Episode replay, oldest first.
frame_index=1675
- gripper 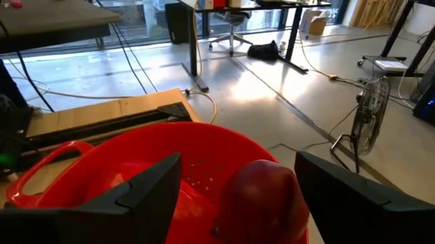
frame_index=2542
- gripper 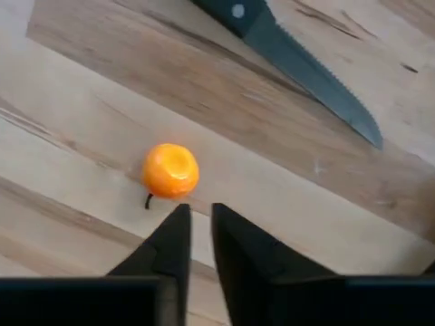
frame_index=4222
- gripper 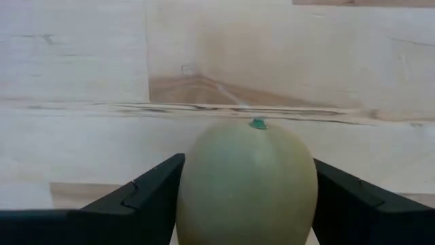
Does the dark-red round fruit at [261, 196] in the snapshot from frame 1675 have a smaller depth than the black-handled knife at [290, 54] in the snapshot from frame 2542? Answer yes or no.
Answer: yes
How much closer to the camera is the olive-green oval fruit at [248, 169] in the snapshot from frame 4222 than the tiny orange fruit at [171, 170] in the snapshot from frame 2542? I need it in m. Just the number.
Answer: 0.084
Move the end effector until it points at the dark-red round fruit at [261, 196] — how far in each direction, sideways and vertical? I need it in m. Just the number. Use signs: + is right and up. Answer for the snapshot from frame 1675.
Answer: (+0.008, -0.013)
